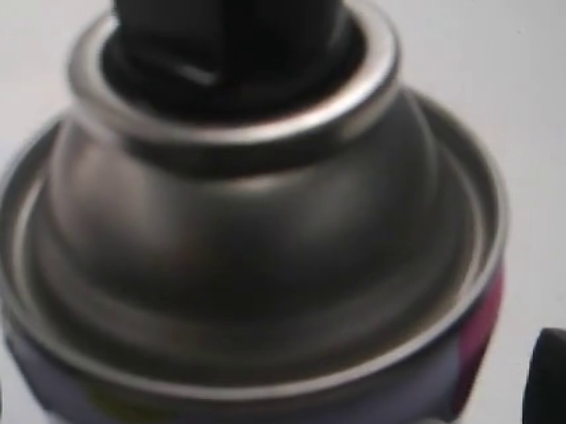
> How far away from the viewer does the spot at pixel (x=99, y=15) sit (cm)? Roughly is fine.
37 centimetres
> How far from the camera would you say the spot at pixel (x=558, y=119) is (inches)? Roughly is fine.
12 inches
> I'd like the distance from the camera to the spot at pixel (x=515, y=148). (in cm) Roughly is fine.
29 centimetres
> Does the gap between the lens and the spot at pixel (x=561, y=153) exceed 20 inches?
No
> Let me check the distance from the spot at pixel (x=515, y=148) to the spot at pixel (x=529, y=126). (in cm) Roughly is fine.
2 centimetres
